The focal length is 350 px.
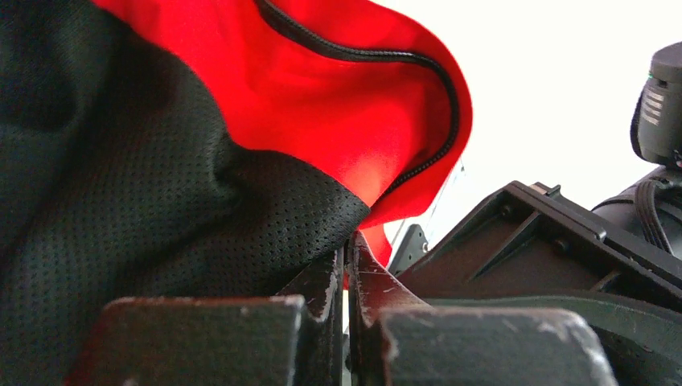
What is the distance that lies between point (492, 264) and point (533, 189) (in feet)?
0.149

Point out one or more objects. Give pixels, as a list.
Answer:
- dark zipper [362,55]

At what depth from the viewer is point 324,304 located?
7.3cm

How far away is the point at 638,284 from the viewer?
5.28 inches

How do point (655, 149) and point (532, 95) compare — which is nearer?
point (655, 149)

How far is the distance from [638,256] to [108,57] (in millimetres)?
253

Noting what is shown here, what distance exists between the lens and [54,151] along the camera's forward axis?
149 mm

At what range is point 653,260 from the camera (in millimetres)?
144

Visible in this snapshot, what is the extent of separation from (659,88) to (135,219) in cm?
24.6

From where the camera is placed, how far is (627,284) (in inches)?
5.42

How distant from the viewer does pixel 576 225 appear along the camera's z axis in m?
0.154

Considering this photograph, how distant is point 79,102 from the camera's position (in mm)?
155

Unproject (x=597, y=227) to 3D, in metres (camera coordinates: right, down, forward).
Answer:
(0.110, 0.015, 0.151)

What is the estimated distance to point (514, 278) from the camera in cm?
15.7

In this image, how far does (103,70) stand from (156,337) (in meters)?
0.175

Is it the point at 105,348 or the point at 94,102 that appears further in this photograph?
the point at 94,102

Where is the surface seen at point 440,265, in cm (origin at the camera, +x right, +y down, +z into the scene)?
(4.7, 3.6, 17.3)
